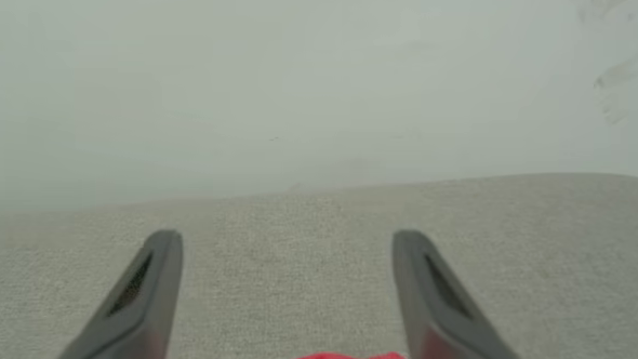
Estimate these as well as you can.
Question: Give me the depth of the point at (463, 137). (Unit: metres) Reply in plain English.
Answer: The point at (463, 137) has a depth from the camera of 0.613m.

Question: Compute the norm of the vector from the point at (275, 234) to the point at (141, 297). (Unit: metres) Reply in plain English.
Answer: In the real scene, the point at (275, 234) and the point at (141, 297) are separated by 0.301m, point to point.

Question: In this picture, how far from the camera is the point at (141, 297), in metres? Reply in plain English.
Answer: Measured from the camera, the point at (141, 297) is 0.086m away.

